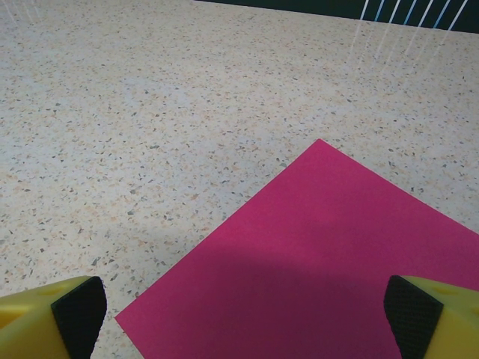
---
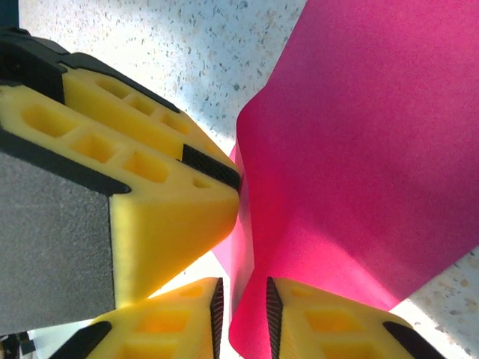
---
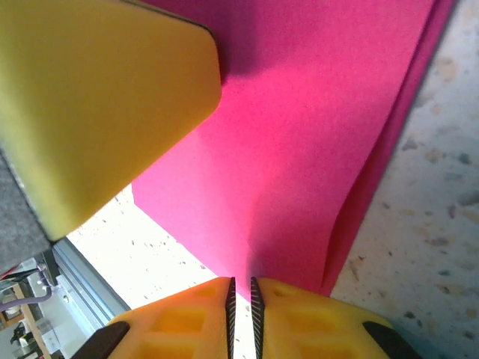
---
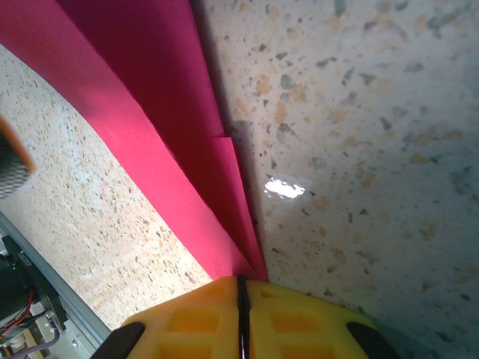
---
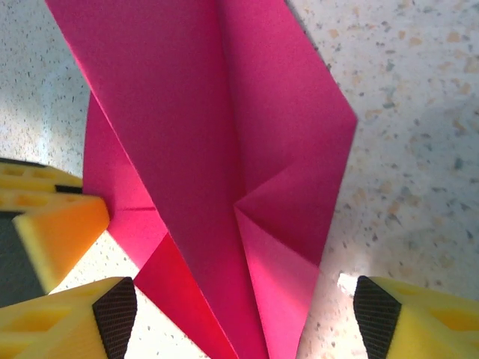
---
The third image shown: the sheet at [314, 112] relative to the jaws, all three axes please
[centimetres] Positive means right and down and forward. (+1.4, -5.8, -0.8)
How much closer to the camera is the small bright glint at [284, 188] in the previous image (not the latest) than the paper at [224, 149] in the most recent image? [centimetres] 4.3
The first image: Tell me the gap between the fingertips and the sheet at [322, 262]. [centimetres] 9.8
